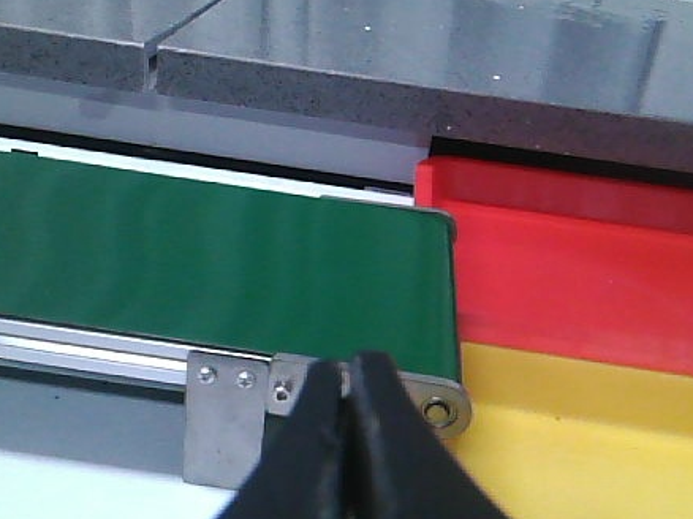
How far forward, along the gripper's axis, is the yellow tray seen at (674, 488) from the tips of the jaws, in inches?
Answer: 7.7
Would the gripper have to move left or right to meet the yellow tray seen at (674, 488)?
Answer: right
